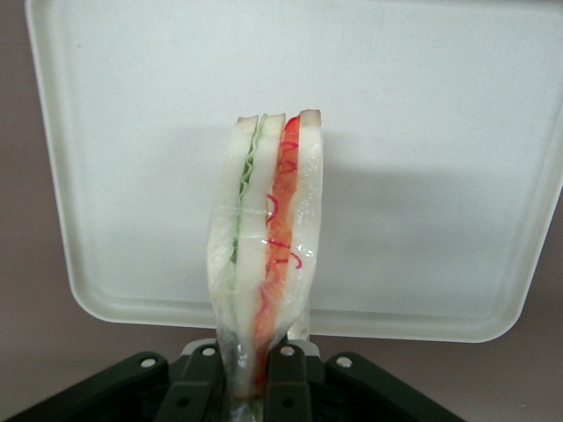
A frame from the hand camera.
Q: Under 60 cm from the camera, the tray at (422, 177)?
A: yes
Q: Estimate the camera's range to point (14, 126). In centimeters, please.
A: 25.4 cm
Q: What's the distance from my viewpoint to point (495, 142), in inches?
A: 9.8 in
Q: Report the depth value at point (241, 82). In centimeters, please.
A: 24.0 cm
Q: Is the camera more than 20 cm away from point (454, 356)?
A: yes
